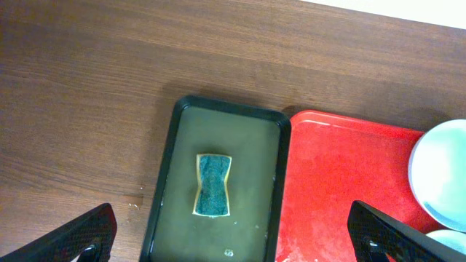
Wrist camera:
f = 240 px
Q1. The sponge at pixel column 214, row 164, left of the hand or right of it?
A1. For the sponge at pixel column 214, row 164, it's left.

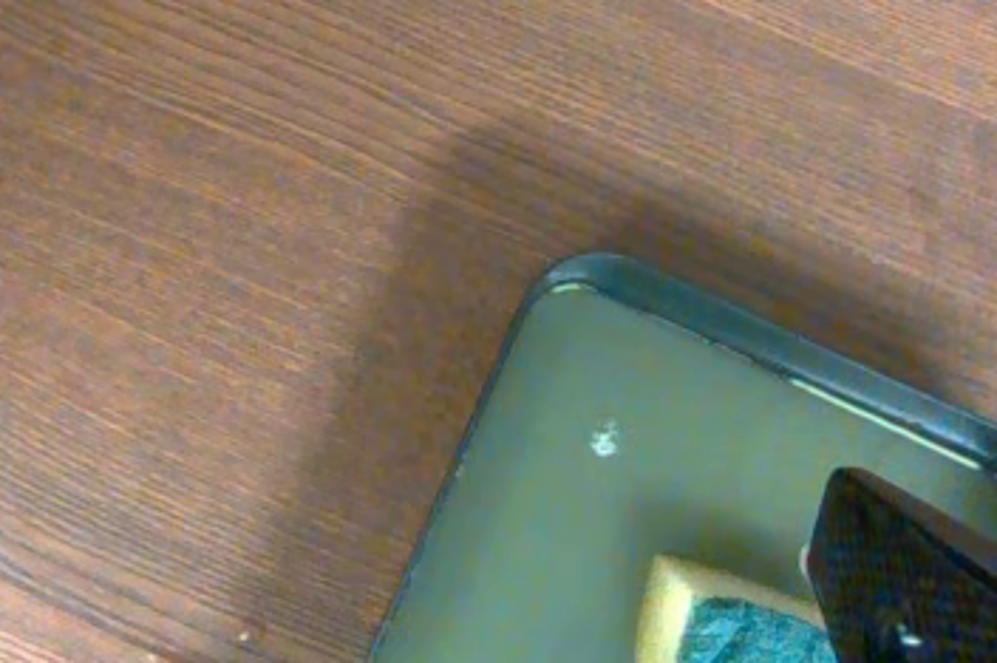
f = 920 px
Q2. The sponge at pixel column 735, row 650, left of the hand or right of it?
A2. For the sponge at pixel column 735, row 650, it's right.

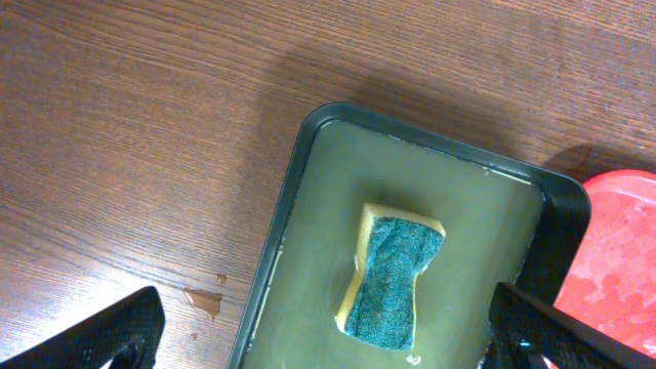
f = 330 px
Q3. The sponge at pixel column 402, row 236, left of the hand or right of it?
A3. For the sponge at pixel column 402, row 236, it's right.

